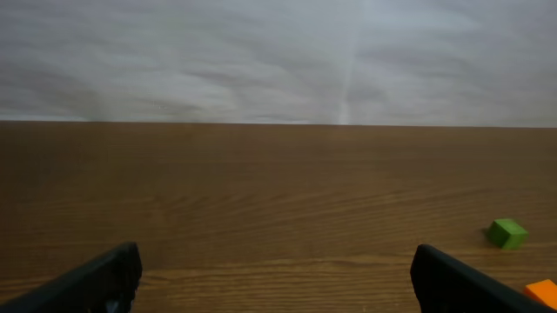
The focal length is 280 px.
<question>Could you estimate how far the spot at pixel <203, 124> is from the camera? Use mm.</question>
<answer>Around 629 mm</answer>
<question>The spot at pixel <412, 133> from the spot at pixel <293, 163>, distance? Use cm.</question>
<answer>Around 34.7 cm</answer>
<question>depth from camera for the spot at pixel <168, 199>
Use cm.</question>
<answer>Around 39.7 cm</answer>
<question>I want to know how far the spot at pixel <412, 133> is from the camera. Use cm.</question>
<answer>Around 67.3 cm</answer>
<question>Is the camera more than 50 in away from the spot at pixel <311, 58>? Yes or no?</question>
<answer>No</answer>
